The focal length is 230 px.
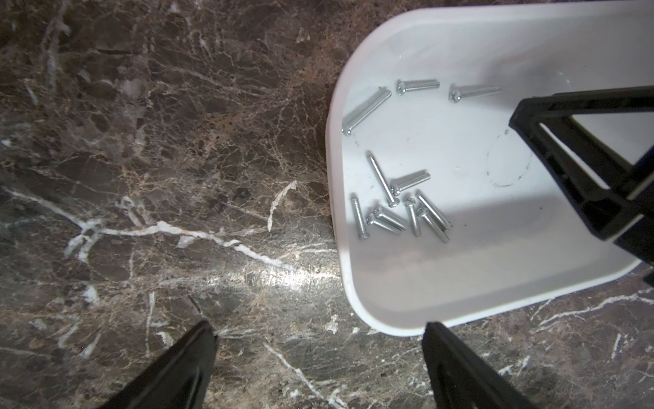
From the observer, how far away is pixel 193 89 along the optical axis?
0.142 metres

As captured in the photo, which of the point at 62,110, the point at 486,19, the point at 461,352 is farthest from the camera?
the point at 62,110

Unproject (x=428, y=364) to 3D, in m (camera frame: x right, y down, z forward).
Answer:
(0.042, 0.058, 0.088)

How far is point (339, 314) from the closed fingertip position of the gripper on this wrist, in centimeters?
11.2

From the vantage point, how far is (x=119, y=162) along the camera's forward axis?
14.3cm

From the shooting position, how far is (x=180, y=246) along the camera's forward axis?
16.2 centimetres

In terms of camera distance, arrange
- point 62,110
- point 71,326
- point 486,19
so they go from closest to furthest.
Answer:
point 486,19 → point 62,110 → point 71,326

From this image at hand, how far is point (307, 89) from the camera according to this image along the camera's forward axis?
0.153 m

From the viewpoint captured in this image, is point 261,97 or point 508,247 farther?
point 508,247

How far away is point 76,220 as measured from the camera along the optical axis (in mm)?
146

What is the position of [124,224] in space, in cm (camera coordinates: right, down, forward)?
(-12.9, 1.2, 15.2)

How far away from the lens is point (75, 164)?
0.457ft

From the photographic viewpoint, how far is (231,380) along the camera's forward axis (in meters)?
0.194

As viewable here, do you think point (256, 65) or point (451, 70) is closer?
point (256, 65)

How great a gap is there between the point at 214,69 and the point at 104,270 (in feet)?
0.479

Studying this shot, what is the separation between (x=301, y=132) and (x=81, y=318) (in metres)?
0.197

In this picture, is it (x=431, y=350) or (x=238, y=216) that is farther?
(x=238, y=216)

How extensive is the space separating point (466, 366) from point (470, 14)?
129mm

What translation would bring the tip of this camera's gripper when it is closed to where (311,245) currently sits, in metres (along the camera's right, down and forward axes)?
(-0.007, -0.020, 0.084)

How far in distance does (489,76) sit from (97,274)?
31.2 cm

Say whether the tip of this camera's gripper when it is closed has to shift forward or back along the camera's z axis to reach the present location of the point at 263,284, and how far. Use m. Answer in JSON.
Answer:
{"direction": "forward", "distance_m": 0.084}

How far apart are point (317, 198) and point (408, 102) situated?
0.304 ft

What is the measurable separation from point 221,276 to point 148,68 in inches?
5.26

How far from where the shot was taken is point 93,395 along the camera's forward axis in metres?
0.175

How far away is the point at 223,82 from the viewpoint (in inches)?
5.66

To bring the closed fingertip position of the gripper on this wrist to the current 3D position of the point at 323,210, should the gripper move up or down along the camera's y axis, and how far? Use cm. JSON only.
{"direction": "up", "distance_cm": 4.6}

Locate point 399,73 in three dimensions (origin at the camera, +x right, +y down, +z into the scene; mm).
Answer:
(56, -86, 161)
